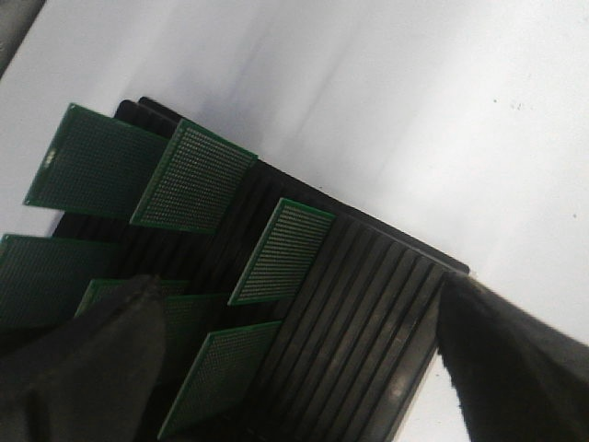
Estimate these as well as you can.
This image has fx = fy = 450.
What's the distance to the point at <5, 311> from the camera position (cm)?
The point at <5, 311> sits about 25.9 cm away.
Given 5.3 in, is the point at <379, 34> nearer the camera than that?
Nope.
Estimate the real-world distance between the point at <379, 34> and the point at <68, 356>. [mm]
They're about 314 mm apart.
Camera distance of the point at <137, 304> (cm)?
Its depth is about 9.4 cm.
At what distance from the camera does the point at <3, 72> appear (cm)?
About 35.6 cm.
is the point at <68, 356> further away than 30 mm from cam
Yep.
